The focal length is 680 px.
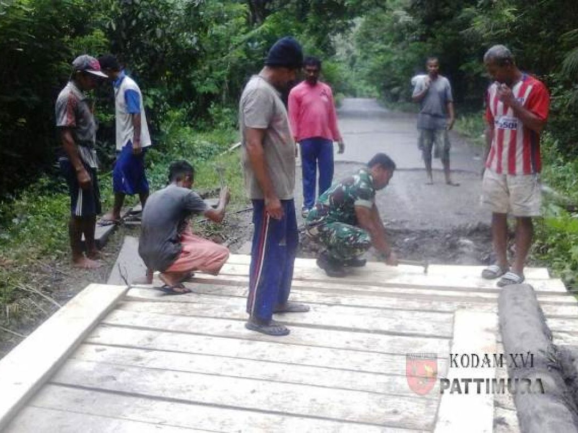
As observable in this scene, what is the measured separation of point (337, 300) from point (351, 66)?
1858 inches

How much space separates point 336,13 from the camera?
76.6 feet

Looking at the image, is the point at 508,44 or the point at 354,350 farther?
the point at 508,44

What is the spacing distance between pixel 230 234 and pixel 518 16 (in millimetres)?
7081

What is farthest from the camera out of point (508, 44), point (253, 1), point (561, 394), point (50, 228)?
point (253, 1)

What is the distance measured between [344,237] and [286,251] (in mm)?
904

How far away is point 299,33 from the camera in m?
21.1

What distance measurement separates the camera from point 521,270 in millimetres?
4873

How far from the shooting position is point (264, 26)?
59.9 feet

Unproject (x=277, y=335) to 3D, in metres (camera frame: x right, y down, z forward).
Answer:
(-0.07, 0.69, 3.94)

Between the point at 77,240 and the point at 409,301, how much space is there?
126 inches

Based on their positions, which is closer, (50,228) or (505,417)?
(505,417)

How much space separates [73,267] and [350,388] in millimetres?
3743

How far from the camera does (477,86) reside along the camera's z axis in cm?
2068

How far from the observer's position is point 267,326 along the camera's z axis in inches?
157

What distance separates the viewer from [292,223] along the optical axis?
4212 mm

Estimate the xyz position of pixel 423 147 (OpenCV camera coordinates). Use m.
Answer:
(1.98, -1.02, 10.00)

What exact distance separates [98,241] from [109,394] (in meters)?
3.71

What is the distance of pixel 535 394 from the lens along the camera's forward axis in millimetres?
2918

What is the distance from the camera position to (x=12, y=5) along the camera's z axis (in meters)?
7.75

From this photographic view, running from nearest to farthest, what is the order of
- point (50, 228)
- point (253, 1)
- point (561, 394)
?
point (561, 394) < point (50, 228) < point (253, 1)

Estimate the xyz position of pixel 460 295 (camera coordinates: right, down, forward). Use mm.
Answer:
(1152, 531, 4576)

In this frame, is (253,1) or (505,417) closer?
(505,417)
